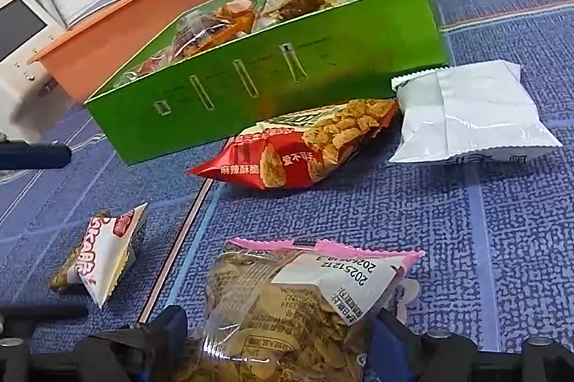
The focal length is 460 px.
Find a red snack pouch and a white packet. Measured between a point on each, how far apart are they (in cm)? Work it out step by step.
Red snack pouch: pixel (306, 154), depth ≈ 22.6 cm
White packet: pixel (470, 114), depth ≈ 18.5 cm
Gap in the image plane ≈ 7.1 cm
Depth gap = 22.6 − 18.5 = 4.1 cm
Straight-line distance = √(gap in the image plane² + depth gap²) = √(7.1² + 4.1²) = 8.2 cm
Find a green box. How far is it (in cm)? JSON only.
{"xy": [274, 88], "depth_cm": 29.9}
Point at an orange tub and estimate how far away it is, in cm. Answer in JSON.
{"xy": [131, 26], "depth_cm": 54.0}
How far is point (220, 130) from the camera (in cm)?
33.6
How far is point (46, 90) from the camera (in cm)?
78.4
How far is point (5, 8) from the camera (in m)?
0.730
